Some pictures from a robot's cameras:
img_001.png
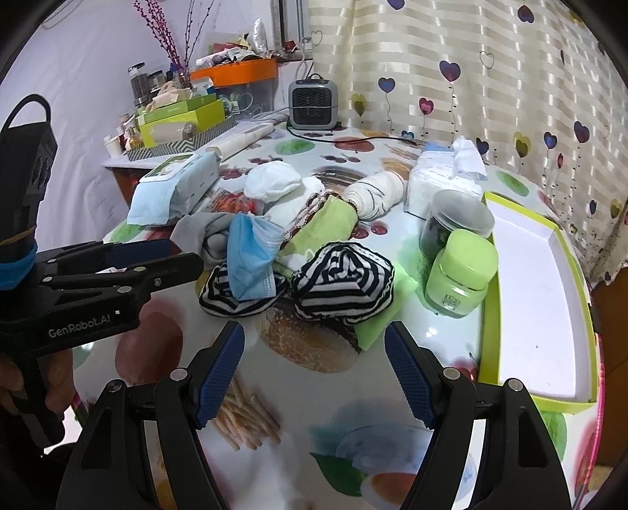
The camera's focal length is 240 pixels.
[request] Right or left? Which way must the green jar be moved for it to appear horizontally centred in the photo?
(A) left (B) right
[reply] A
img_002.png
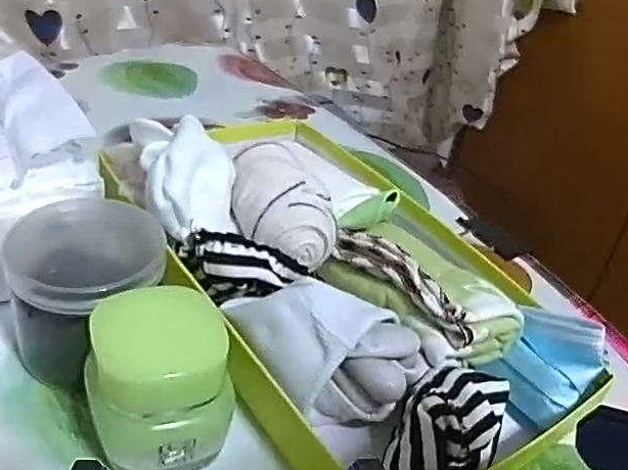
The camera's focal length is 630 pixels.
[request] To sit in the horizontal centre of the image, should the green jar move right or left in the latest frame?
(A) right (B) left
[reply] A
